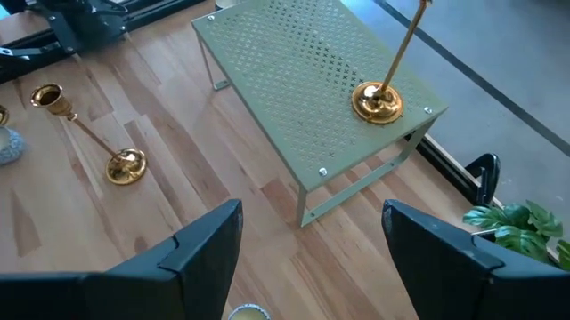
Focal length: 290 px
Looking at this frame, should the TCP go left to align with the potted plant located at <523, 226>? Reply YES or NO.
NO
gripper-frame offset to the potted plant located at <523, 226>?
0.276 metres right; 0.144 metres down; 0.206 metres forward
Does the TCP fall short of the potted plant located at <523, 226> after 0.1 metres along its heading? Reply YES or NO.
YES
